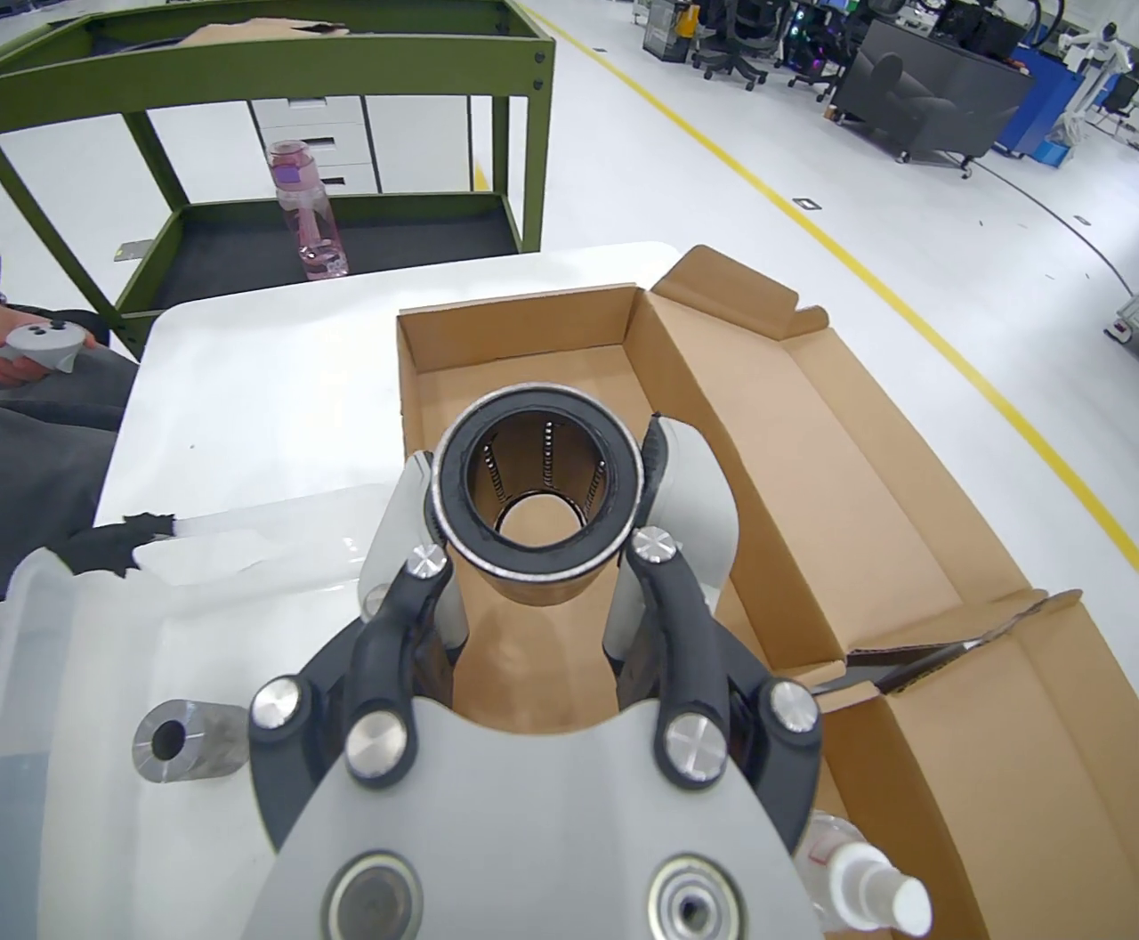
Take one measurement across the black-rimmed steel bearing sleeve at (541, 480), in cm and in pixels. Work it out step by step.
True span ≈ 5.1 cm
Opposite edges: (469, 563), (606, 408)
Apparent span = √((606 - 469)² + (563 - 408)²) = 207 px
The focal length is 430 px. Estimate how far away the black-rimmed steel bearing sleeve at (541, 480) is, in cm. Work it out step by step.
Distance from the camera = focal length × true span / apparent span = 430 × 5.1 / 207 = 10.6 cm
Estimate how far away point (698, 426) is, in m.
0.322
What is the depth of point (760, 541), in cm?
27.1
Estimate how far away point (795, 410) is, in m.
0.375
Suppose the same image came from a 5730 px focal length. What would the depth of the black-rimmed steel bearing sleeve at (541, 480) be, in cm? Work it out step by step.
Distance from the camera = focal length × true span / apparent span = 5730 × 5.1 / 207 = 141.2 cm
